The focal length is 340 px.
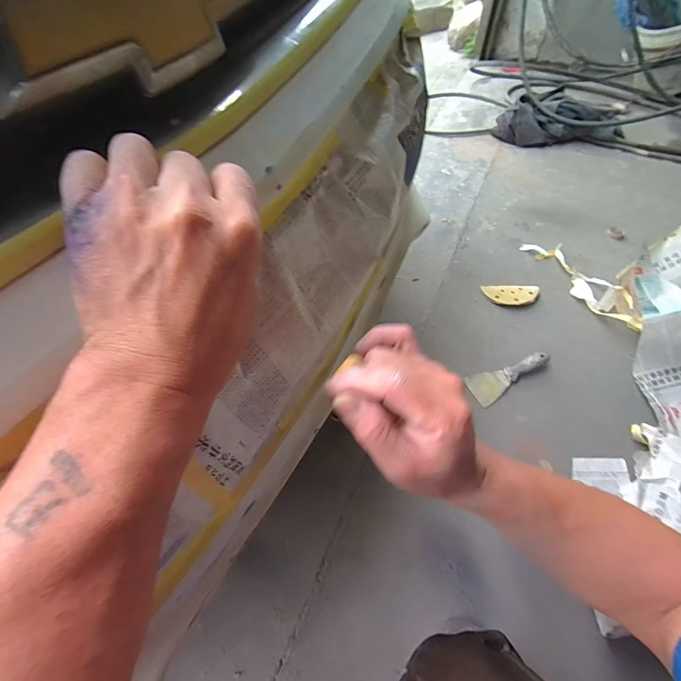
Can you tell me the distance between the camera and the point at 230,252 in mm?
154

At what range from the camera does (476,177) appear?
3.625ft

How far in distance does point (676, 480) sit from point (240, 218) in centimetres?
85.7

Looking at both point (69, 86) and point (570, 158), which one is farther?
point (570, 158)

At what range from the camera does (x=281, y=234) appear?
0.896 ft

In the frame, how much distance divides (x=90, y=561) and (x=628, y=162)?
5.224 feet

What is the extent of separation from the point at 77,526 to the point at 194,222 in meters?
0.123

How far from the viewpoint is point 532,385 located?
29.64 inches

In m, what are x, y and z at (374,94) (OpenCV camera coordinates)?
(0.037, -0.268, 0.371)

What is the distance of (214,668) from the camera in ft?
1.748

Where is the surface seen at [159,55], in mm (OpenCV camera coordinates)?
(-98, -154, 183)

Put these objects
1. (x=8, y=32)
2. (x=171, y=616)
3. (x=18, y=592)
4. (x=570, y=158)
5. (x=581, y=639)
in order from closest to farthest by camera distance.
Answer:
(x=18, y=592) → (x=8, y=32) → (x=171, y=616) → (x=581, y=639) → (x=570, y=158)

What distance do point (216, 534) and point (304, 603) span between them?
32.1cm

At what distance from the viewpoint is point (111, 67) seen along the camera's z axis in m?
0.168

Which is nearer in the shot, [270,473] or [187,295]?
[187,295]

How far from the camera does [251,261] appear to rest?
0.165 metres

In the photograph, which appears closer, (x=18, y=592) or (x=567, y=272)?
(x=18, y=592)

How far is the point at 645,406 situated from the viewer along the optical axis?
72.0 cm

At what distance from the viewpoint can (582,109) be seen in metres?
1.099

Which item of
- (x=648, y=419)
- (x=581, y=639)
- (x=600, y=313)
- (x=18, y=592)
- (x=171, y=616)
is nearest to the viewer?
(x=18, y=592)

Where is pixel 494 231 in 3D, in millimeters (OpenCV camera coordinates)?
(448, -317, 991)

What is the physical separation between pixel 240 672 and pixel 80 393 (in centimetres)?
63.3

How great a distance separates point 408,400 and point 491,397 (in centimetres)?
63.1
